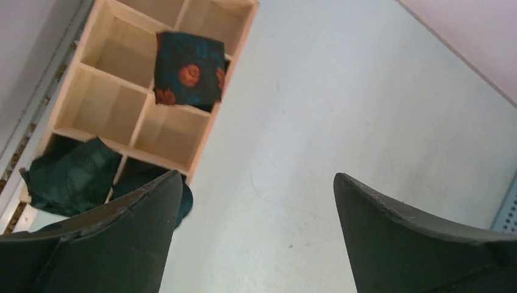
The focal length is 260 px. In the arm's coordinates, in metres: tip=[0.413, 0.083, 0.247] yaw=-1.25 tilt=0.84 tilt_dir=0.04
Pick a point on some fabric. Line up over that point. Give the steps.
Fabric: at (189, 66)
Going straight down, the gripper lands at: (208, 146)
Offset right in the picture ≈ -0.029 m
Offset up in the picture ≈ 0.090 m
Picture right, in the arm's axes = (cos(yaw), sin(yaw)) = (cos(-1.25), sin(-1.25)) = (0.315, -0.949)
Picture up, in the arm's axes = (-sin(yaw), cos(yaw)) = (0.949, 0.315)
Move = offset right * picture right + offset up * picture up = -0.029 * (0.315, -0.949) + 0.090 * (0.949, 0.315) = (0.076, 0.056) m
Target = tip + move = (0.413, 0.083) + (0.076, 0.056) = (0.489, 0.139) m
Distance to move = sqrt(0.076^2 + 0.056^2) = 0.094 m
Lined up already (within 0.02 m)? 0.094 >= 0.02, so no
